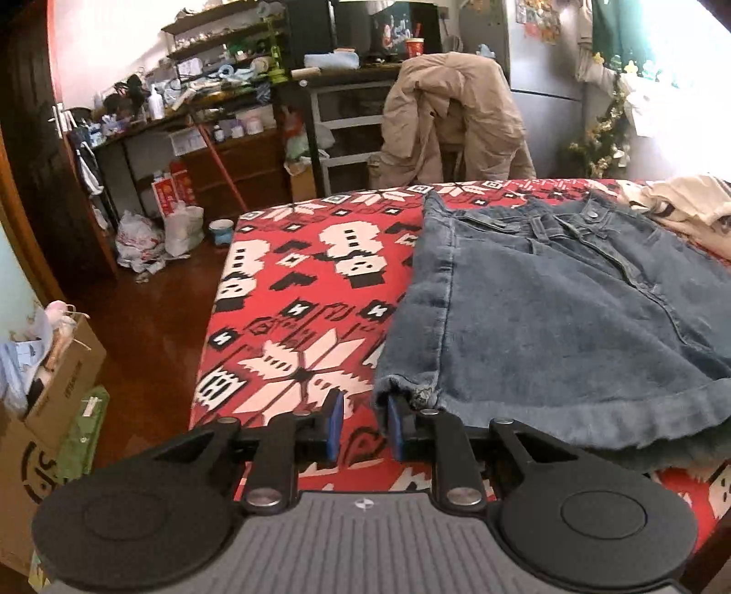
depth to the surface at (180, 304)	124.1 cm
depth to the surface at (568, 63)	114.2 cm
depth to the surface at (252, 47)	128.3 cm
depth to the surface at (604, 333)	19.9 cm
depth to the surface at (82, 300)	137.1 cm
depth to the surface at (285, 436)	9.0 cm
